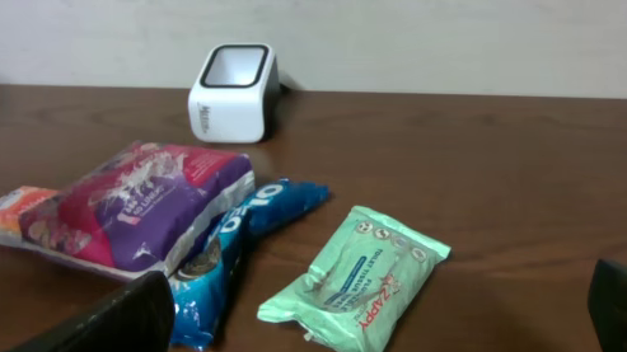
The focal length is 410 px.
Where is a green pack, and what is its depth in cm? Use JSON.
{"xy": [346, 300], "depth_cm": 25.7}
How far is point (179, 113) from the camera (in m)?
0.566
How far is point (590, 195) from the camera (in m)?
0.397
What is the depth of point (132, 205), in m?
0.297
